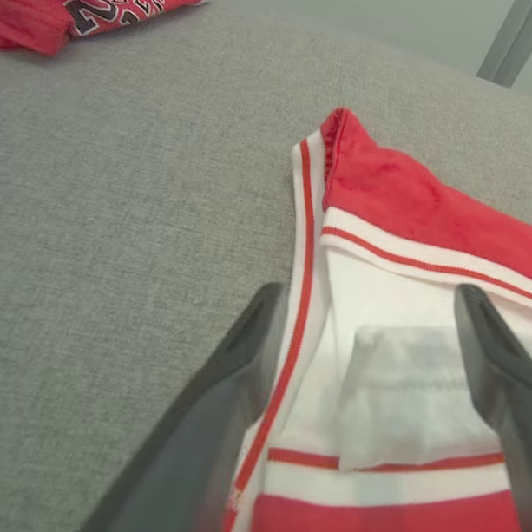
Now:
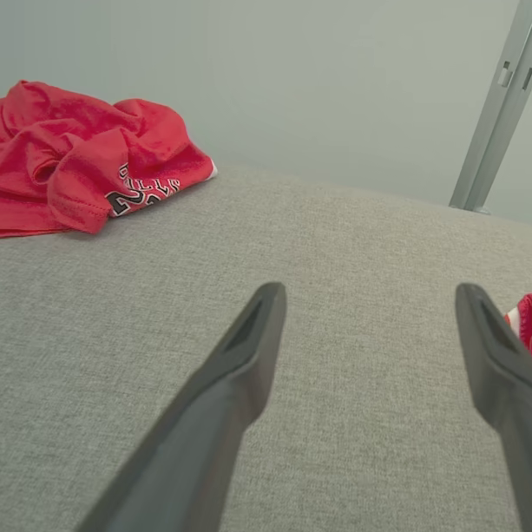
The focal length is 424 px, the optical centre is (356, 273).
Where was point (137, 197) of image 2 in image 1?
[108, 11]
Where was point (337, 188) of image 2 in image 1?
[363, 39]
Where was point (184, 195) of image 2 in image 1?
[171, 20]
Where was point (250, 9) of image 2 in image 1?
out of view
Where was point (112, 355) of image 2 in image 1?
[82, 225]
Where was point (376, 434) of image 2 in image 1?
hidden
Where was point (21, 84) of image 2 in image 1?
out of view
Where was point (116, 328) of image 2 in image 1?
[87, 188]
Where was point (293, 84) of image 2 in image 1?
out of view
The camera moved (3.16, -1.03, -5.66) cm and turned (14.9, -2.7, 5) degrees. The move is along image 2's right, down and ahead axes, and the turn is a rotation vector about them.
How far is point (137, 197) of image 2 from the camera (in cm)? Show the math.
Match in image 1: (108, 11)
Lens distortion: too large to triangulate
Estimated depth ≈ 30.8 cm
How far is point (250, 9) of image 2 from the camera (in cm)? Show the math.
Match in image 1: out of view, so can't triangulate
Estimated depth ≈ 63.6 cm
